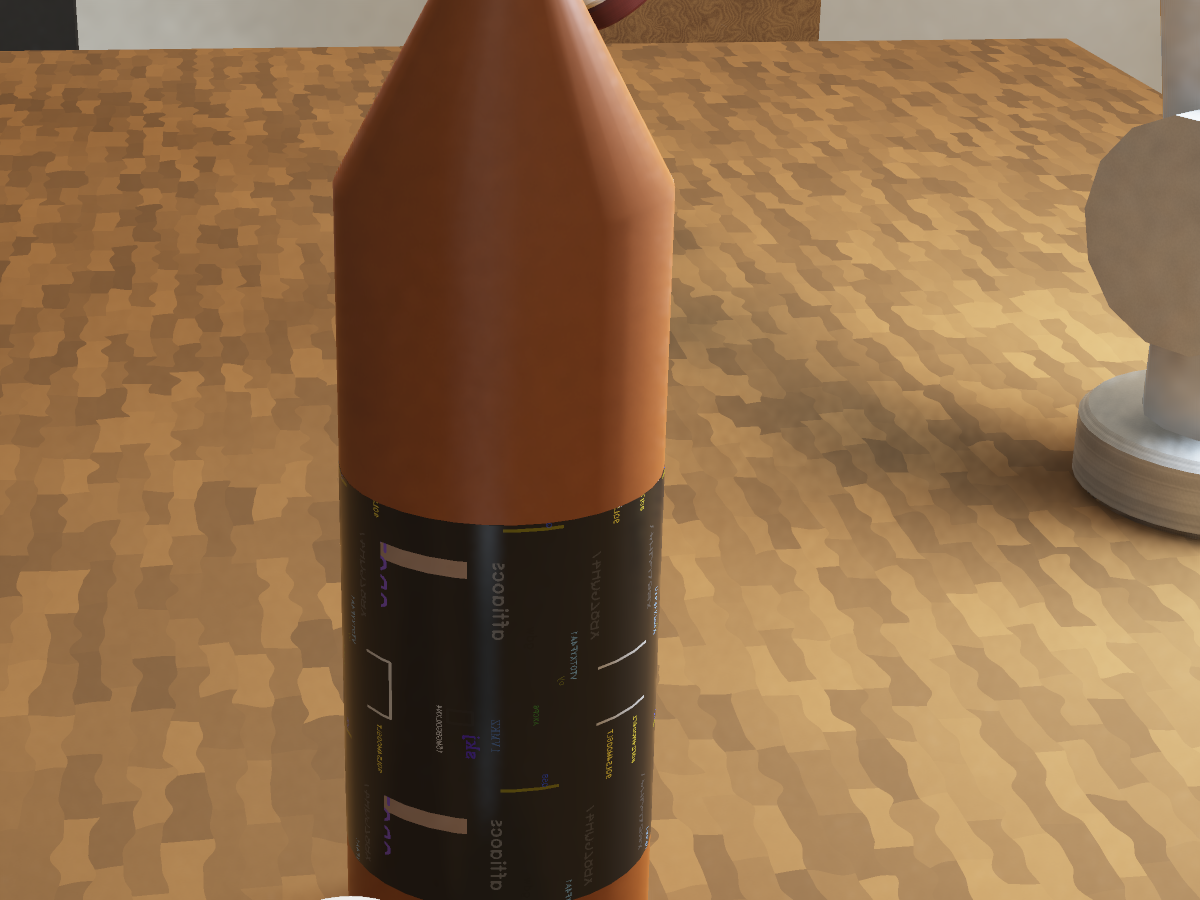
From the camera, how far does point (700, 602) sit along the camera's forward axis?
34.37 inches

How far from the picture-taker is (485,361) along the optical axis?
1.784 ft

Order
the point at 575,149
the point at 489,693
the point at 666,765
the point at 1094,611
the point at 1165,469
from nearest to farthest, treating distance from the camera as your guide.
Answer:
the point at 575,149 → the point at 489,693 → the point at 666,765 → the point at 1094,611 → the point at 1165,469

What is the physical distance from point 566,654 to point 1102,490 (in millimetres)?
448

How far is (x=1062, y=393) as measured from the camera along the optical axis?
1099mm

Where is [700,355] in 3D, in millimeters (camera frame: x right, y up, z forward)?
(52, 48, 1138)

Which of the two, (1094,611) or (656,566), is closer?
(656,566)

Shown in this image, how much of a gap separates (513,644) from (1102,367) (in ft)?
2.08

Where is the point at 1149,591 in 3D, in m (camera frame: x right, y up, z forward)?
(0.221, -0.057, 0.892)

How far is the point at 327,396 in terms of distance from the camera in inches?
42.16

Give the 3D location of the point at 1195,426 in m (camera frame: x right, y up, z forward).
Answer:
(0.255, 0.010, 0.950)

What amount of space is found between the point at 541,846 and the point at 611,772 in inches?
1.08

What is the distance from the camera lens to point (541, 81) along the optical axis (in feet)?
1.76

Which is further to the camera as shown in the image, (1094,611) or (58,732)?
(1094,611)

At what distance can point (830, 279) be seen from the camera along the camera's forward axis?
1.26m

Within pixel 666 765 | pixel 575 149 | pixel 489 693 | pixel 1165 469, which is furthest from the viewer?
pixel 1165 469

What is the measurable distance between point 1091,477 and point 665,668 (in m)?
0.25

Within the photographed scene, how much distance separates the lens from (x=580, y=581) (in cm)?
57.3

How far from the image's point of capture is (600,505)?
1.864 feet

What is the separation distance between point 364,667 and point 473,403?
0.297 feet

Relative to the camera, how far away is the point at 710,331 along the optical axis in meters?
1.17

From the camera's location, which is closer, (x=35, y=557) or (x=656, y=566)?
(x=656, y=566)
